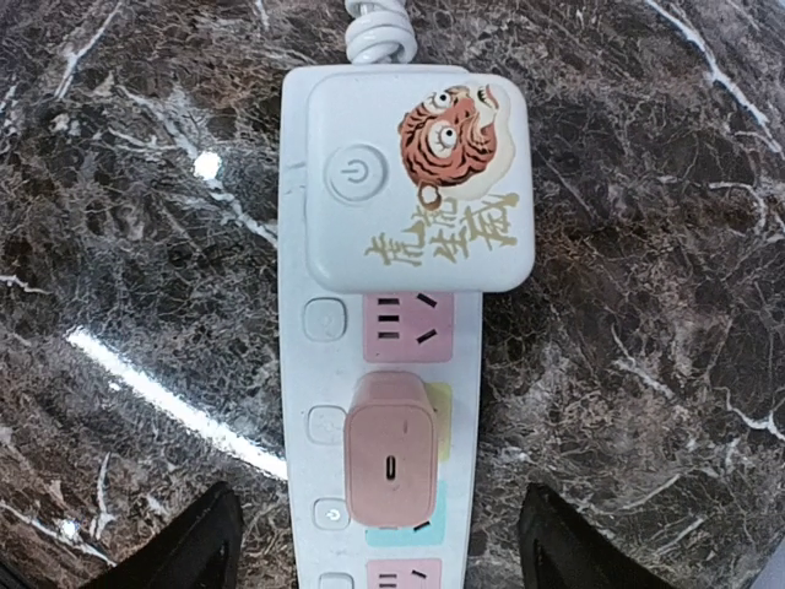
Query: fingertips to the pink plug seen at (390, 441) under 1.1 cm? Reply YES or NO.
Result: NO
